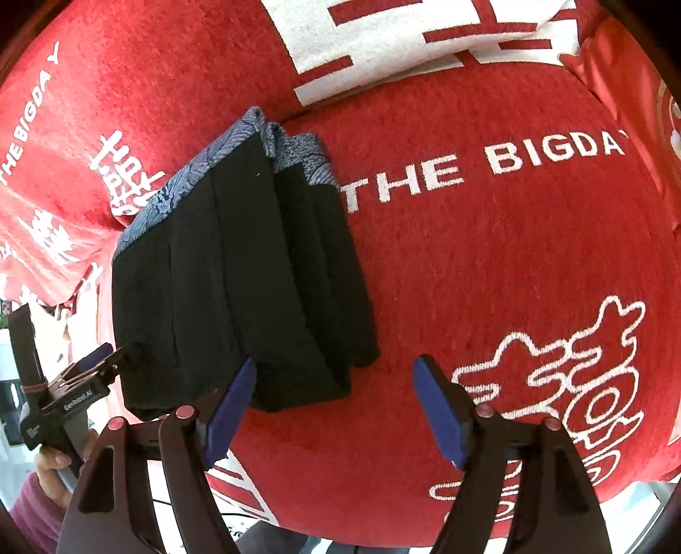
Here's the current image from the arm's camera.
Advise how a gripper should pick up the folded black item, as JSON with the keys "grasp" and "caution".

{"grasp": "pinch through all the folded layers near the middle and lift straight up", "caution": "avoid catching only the top layer, or it may unfold"}

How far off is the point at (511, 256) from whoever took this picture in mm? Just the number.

136

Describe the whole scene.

A folded black fabric item with a blue-grey patterned edge rests on red cushions decorated with white lettering and characters. Gripper fingers with blue pads reach in from the bottom of the view. At the left, a hand holds another dark gripper-like device.

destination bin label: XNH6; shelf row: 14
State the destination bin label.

The destination bin label is XNH6.

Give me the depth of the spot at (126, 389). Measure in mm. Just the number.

200

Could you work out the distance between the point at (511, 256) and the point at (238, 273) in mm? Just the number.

164

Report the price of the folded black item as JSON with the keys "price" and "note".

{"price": null, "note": "The price can't be told from the photo."}

